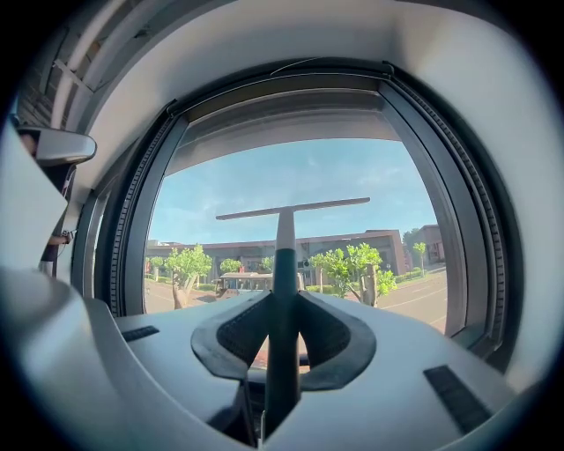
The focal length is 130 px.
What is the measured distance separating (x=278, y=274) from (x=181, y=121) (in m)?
0.66

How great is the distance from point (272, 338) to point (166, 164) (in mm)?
545

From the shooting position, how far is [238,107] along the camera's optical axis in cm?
39.0

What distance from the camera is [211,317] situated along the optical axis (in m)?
0.06

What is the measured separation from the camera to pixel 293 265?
112 mm

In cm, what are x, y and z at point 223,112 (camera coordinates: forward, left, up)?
(39.9, 23.6, 44.8)

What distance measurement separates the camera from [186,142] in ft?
1.33

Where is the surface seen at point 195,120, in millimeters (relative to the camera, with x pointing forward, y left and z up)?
(403, 368, 442)

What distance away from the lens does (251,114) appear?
1.334ft

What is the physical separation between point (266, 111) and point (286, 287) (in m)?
0.57

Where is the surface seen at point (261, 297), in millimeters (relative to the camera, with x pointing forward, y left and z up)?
(90, 16, -52)

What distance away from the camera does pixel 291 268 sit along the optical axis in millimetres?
111

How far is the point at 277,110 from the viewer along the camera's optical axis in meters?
0.40

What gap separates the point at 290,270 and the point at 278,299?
26 millimetres

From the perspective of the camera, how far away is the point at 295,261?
0.382 feet

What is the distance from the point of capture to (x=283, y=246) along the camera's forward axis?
4.87 inches
